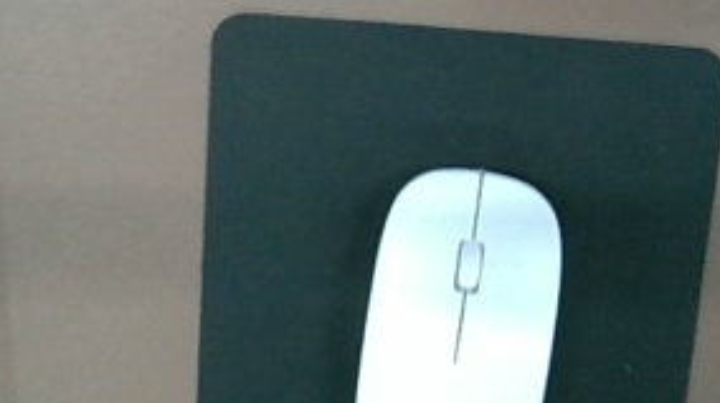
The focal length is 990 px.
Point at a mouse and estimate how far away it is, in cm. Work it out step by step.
Location: (470, 252)
Opposite edges: (365, 321), (550, 351)
Size in pixels = sqrt((550 - 365)^2 + (351 - 321)^2) = 187 px
True size: about 5.8 cm
Distance = focal length * true size / size in pixels = 990 * 5.8 / 187 = 30.7 cm
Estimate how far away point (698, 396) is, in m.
0.324
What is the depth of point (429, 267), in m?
0.300
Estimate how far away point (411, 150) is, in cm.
31.8
